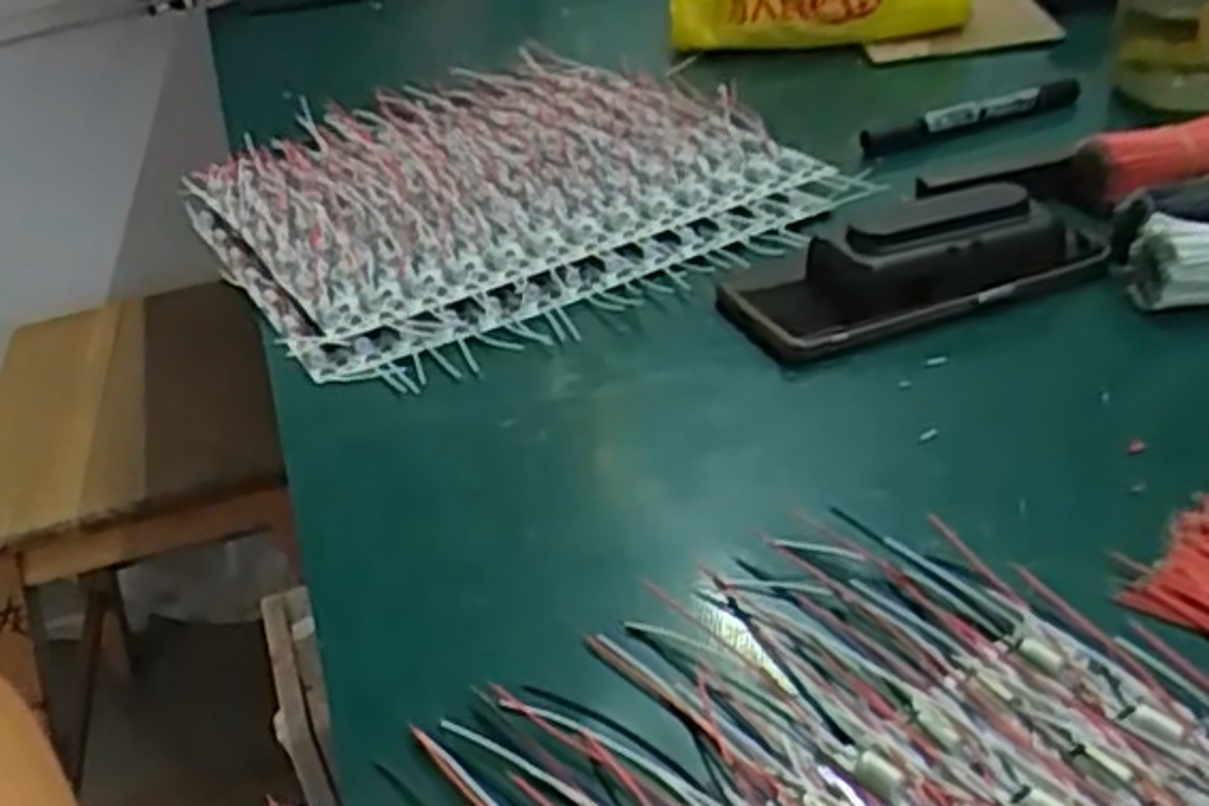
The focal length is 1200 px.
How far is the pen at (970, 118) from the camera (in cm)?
69.4
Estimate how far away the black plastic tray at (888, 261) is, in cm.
53.9
